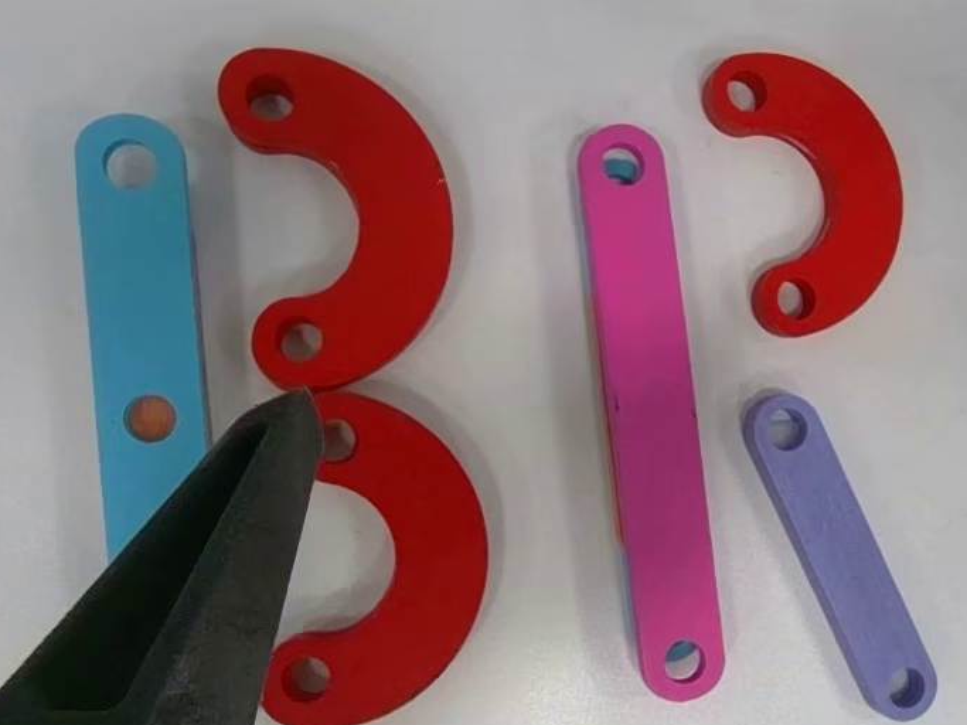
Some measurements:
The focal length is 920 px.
[request] If the blue strip at (x=138, y=320) were spun around to face directly toward the red curve, which side of the picture would it be facing, left or right?
[reply] right
[request] To make the pink strip at (x=650, y=407)'s bounding box enclose the blue strip at (x=138, y=320) as well, do you extend it on the right or left side?
[reply] left
[request] If the picture were mirrored horizontally, on which side of the pink strip at (x=650, y=407) would the purple strip at (x=840, y=555) show up, left or right?
[reply] left
